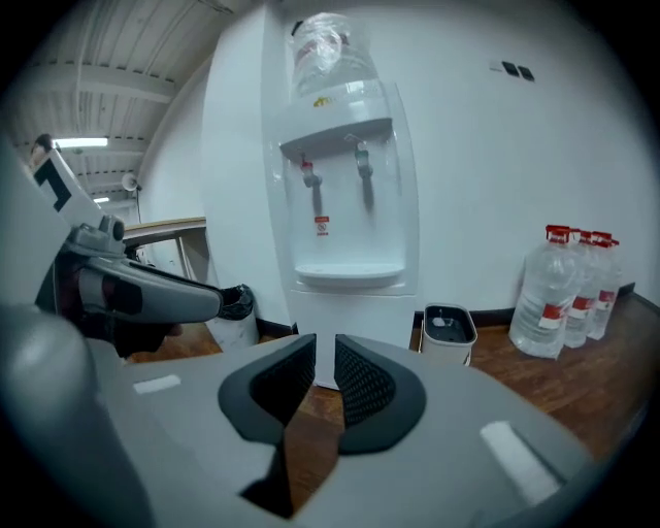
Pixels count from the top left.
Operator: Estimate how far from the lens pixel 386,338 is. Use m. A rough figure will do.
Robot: About 0.32 metres
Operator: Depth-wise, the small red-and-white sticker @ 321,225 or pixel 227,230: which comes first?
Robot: The small red-and-white sticker @ 321,225
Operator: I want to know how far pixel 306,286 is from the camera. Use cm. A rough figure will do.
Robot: About 35 centimetres
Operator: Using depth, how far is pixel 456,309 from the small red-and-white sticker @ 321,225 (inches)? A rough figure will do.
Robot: About 23 inches
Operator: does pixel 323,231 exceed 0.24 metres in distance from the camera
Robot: Yes
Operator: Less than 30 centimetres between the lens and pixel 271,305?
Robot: No
